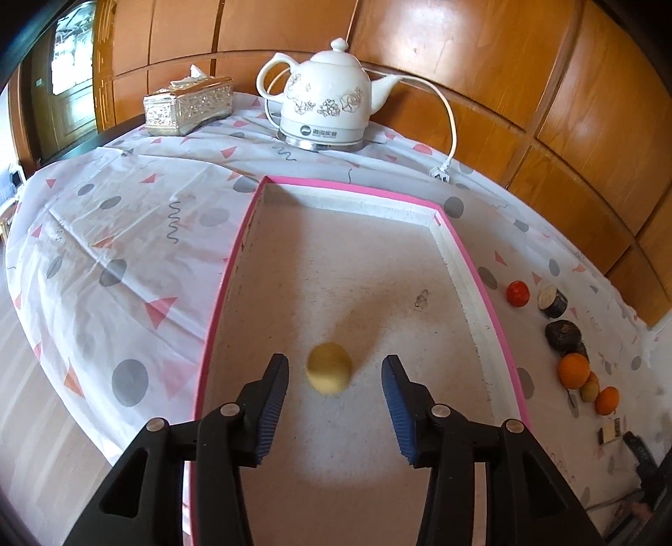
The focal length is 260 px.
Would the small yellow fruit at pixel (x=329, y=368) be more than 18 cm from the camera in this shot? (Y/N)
N.
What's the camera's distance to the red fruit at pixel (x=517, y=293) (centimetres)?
Around 21.9 cm.
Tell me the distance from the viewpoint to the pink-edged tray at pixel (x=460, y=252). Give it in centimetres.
Around 21.1 cm.
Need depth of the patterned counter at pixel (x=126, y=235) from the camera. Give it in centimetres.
Around 18.4 cm.
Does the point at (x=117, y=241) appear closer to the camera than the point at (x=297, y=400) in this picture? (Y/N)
N.
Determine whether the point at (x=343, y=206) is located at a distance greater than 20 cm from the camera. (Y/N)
Y.
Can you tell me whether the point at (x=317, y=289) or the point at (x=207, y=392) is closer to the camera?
The point at (x=207, y=392).
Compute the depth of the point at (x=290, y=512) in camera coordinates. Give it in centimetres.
Around 9.3 cm.
